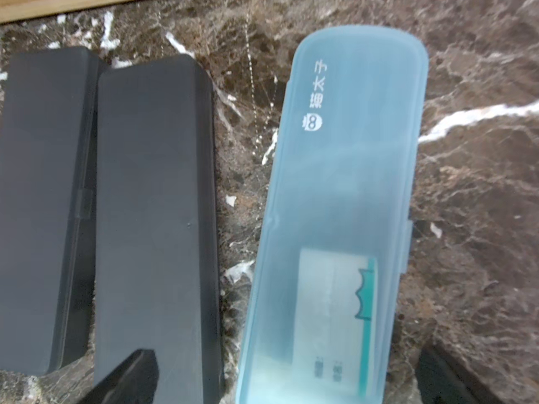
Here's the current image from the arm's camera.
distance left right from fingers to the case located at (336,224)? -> Estimate: 28 mm right.
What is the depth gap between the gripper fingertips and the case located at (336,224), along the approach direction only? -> Roughly 69 mm ahead of the tips.
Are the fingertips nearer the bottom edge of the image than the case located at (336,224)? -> Yes.
